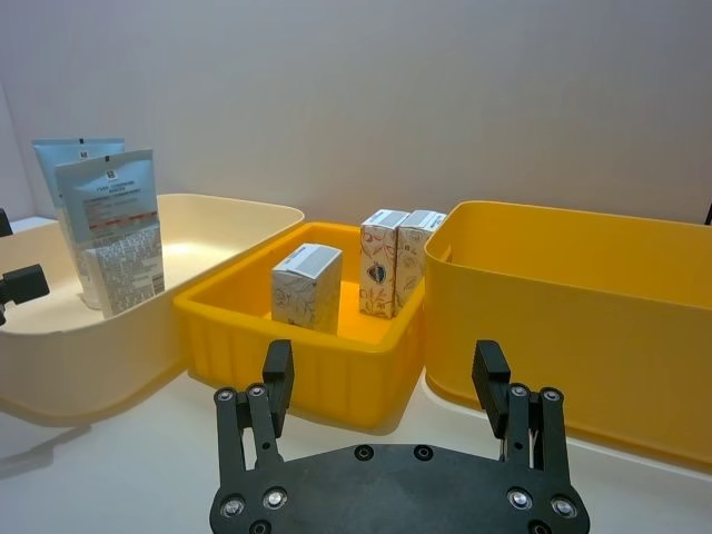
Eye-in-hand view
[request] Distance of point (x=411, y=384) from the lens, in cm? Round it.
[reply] 35 cm.
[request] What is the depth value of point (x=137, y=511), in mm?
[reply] 251 mm.
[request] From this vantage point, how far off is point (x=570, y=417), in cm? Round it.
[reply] 31 cm.
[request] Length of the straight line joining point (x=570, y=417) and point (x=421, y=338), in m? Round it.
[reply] 0.12 m.
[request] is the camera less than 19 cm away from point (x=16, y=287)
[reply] Nope.
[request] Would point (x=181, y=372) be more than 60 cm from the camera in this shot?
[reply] Nope.
